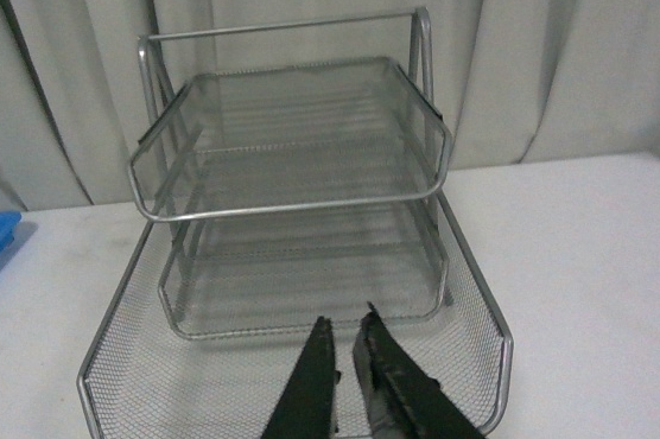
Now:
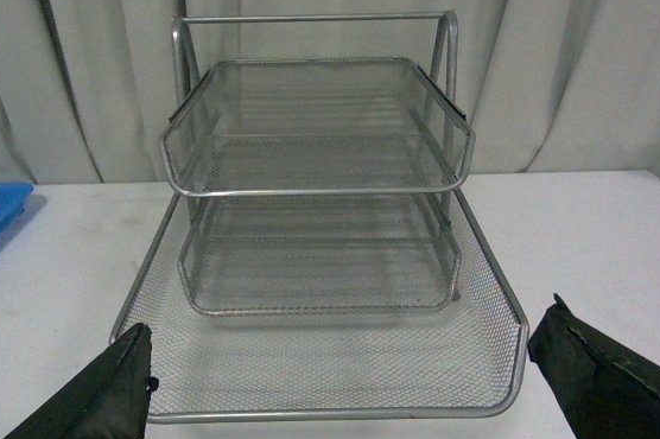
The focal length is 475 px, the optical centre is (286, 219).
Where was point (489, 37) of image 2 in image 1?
[470, 29]
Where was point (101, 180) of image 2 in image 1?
[90, 203]
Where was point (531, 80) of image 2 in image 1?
[517, 69]
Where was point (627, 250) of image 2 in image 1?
[629, 240]
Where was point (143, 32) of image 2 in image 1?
[116, 52]
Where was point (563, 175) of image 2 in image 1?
[560, 163]
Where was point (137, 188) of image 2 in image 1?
[125, 208]
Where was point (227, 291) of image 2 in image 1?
[215, 311]
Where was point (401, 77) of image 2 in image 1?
[382, 77]
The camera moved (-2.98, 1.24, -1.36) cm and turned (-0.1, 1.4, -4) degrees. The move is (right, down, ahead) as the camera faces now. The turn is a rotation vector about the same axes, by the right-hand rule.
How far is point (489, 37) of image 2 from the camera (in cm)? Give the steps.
Same point in image 1: (470, 29)
Lens distortion: small
With the camera's turn undone = (470, 29) rotated by (0.1, -1.4, 4) degrees = (470, 43)
Disparity in x = 470 − 489 = -19 px
Pixels from centre = 470 − 286 = 184 px
Depth = (focal length × move right − pixels from centre × move ahead) ÷ disparity = (475 × (-2.98) − 184 × (-1.36)) ÷ (-19) = (-1415.5 − (-250.24)) ÷ (-19) = -1165.26 ÷ (-19) = 61.3 cm
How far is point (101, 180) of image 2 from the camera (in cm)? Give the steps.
Same point in image 1: (90, 203)
Lens distortion: small
With the camera's turn undone = (90, 203) rotated by (0.1, -1.4, 4) degrees = (78, 188)
Disparity in x = 78 − 101 = -23 px
Pixels from centre = 78 − 286 = -208 px
Depth = (focal length × move right − pixels from centre × move ahead) ÷ disparity = (475 × (-2.98) − (-208) × (-1.36)) ÷ (-23) = (-1415.5 − 282.88) ÷ (-23) = -1698.38 ÷ (-23) = 73.8 cm
